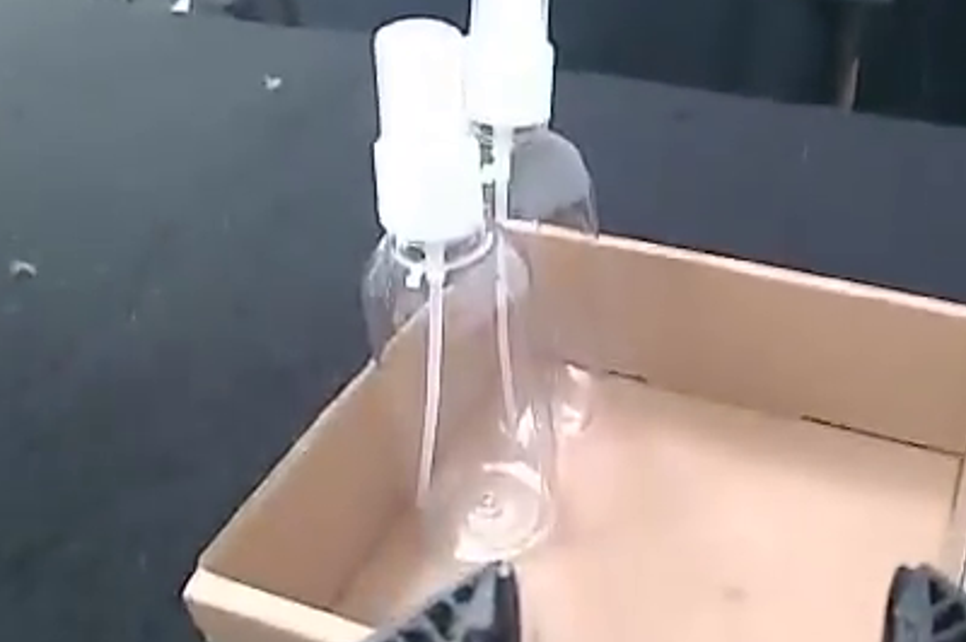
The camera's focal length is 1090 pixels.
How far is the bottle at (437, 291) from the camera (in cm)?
25.9
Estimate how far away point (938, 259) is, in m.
0.365
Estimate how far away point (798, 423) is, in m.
0.314
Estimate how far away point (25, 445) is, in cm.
33.6
